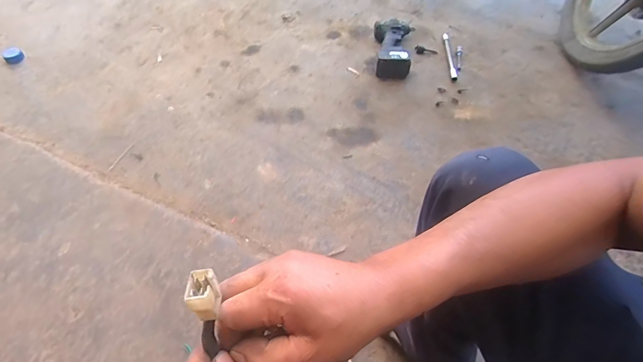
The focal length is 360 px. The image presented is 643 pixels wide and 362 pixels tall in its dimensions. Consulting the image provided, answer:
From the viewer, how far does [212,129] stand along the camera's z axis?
111.2 cm

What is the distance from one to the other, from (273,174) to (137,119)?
504 millimetres

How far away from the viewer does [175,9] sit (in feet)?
4.857

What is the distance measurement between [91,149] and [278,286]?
108.5cm

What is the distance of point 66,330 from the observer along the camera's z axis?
76.5 centimetres

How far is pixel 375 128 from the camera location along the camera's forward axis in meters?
1.107

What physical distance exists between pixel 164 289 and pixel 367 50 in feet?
3.375

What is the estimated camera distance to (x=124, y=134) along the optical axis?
1.128 meters

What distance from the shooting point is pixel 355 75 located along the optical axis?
1.255 m

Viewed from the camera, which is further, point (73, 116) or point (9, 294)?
point (73, 116)

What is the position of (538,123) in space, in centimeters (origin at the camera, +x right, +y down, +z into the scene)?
(68.4, -18.2, 113.5)

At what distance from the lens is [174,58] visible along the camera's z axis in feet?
4.288

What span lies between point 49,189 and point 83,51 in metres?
0.630

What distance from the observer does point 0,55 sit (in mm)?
1300

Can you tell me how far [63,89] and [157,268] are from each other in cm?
80.4

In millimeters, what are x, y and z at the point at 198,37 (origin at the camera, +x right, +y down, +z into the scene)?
(-473, -552, 1383)

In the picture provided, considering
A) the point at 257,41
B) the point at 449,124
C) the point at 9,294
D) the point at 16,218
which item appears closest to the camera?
the point at 9,294

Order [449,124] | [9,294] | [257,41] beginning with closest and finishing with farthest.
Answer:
[9,294] < [449,124] < [257,41]

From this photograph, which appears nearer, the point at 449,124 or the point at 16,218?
the point at 16,218

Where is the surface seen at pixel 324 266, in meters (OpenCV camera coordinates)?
(0.002, 0.066, 0.277)

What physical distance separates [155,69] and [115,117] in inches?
9.14

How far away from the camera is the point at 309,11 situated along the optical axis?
1.468 m
